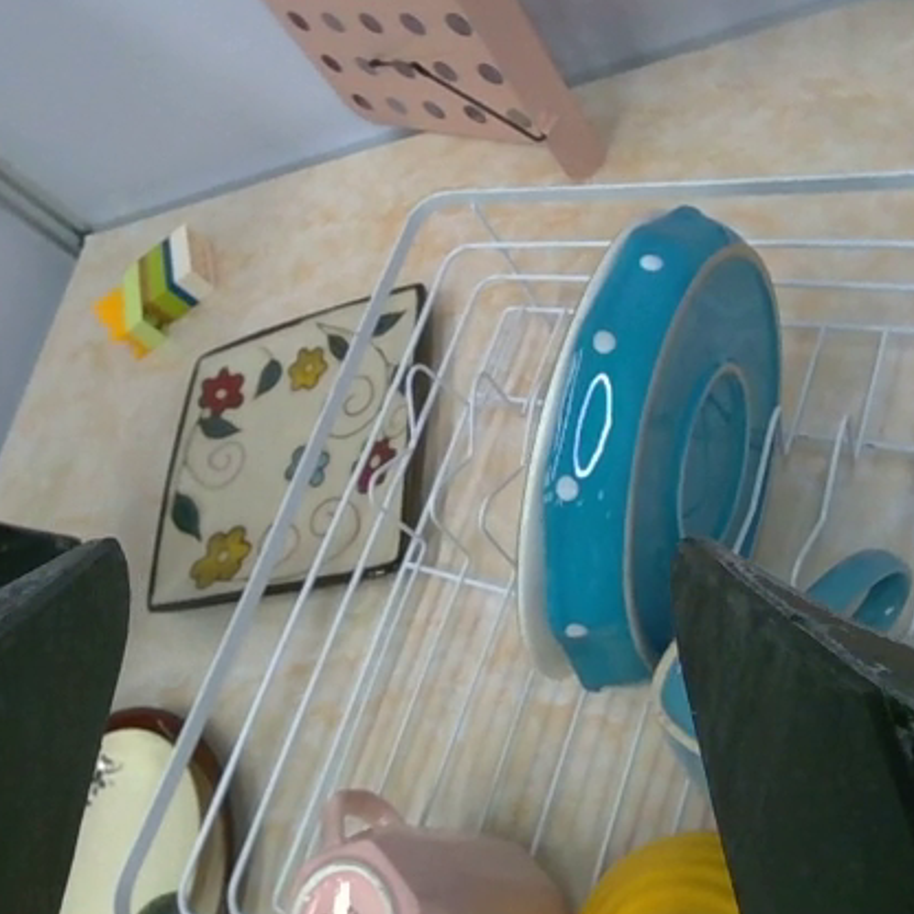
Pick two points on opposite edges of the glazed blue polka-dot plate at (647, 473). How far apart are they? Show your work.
Real span: about 17.6 cm
Opposite edges: (614, 683), (689, 208)
Apparent span = sqrt((689 - 614)^2 + (683 - 208)^2) = 481 px
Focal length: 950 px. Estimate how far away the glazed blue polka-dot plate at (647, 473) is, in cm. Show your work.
Distance = focal length * real span / apparent span = 950 * 17.6 / 481 = 34.8 cm
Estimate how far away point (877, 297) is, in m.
0.488
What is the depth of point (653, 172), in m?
0.609
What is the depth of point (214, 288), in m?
0.816
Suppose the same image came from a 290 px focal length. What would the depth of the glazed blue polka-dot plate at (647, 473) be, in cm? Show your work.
Distance = focal length * real span / apparent span = 290 * 17.6 / 481 = 10.6 cm
